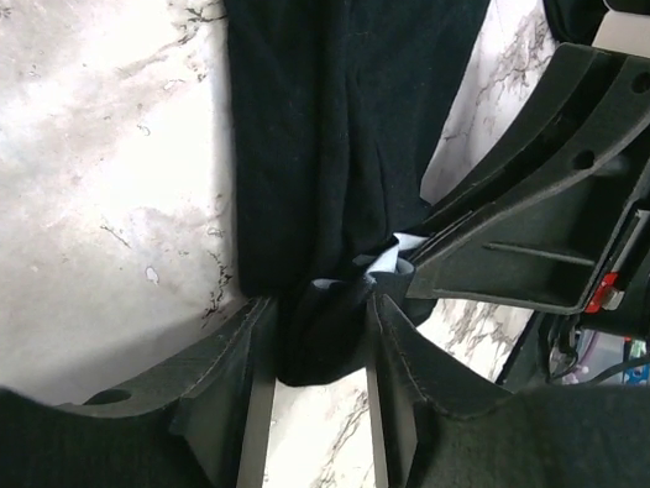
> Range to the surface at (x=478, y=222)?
That's 17.7 centimetres.
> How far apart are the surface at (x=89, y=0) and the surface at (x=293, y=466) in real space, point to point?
It comes to 15.7 centimetres.
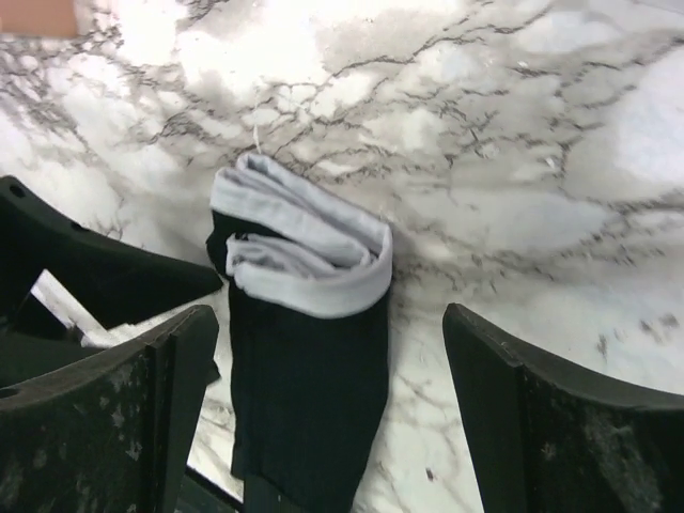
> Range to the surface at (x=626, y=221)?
That's 14.3 centimetres.
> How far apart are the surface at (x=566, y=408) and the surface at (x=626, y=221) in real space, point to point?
It comes to 10.7 centimetres.
